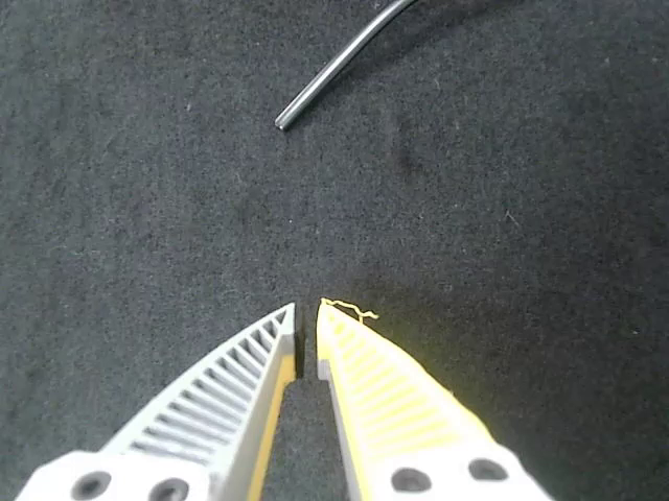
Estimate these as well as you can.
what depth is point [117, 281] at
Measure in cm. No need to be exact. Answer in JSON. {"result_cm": 16}
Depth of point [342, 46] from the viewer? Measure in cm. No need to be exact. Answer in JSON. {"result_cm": 16}
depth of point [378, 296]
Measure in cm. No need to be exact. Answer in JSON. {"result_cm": 14}
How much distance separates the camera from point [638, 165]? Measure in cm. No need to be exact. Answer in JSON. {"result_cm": 14}
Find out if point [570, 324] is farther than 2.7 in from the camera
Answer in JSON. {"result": true}
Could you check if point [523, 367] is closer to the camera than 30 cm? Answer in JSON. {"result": true}
